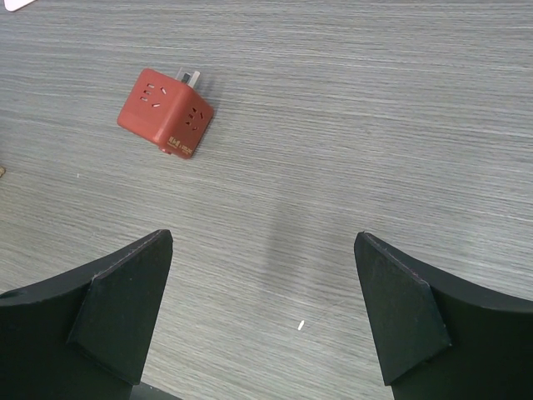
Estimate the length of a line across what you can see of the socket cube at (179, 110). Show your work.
True size ≈ 7.2 cm
Edges: (133, 87), (207, 125)
Size in pixels = sqrt((207 - 133)^2 + (125 - 87)^2) = 83 px
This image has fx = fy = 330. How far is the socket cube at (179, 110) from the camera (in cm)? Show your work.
Depth = focal length * true size / size in pixels = 330 * 7.2 / 83 = 28.6 cm
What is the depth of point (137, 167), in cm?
33.9
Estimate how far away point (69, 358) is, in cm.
7.3
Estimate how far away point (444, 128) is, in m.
0.267
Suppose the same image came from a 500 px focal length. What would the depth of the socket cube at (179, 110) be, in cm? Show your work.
Depth = focal length * true size / size in pixels = 500 * 7.2 / 83 = 43.4 cm
